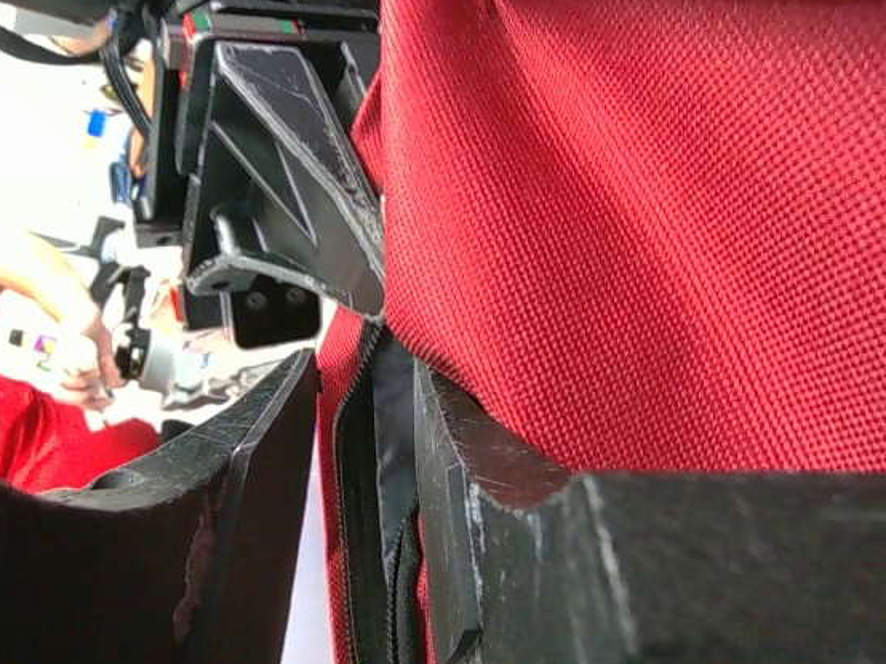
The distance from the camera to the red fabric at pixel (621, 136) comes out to 12.8 cm.
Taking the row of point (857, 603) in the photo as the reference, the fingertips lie above it.
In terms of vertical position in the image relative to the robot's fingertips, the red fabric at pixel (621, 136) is further up.
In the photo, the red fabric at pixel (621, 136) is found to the right of the gripper.
